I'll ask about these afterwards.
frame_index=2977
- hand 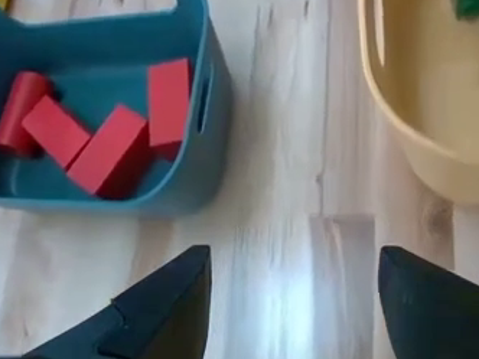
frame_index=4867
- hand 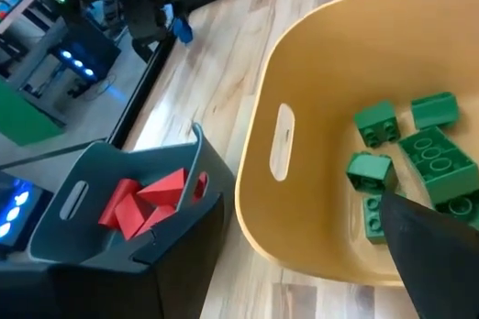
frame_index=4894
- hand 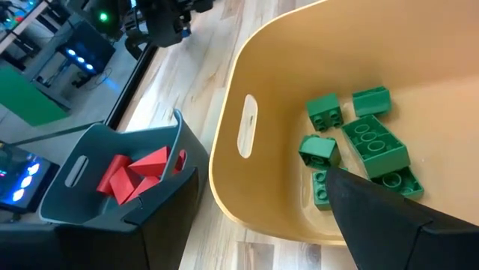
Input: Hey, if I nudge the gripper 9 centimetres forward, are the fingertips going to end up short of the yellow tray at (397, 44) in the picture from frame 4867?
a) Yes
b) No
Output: a)
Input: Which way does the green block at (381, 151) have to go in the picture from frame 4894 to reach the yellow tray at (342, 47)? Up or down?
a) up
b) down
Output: a)
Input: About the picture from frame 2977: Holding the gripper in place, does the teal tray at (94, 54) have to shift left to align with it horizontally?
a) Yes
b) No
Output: b)
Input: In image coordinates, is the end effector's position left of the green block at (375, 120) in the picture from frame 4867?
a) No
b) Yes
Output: b)
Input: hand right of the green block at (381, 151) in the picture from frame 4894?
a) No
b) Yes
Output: a)
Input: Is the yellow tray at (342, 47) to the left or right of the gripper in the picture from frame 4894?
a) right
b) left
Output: a)
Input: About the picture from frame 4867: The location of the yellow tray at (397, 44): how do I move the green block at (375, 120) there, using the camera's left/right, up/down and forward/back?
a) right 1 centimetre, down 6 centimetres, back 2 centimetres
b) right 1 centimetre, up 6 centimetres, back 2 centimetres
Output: b)
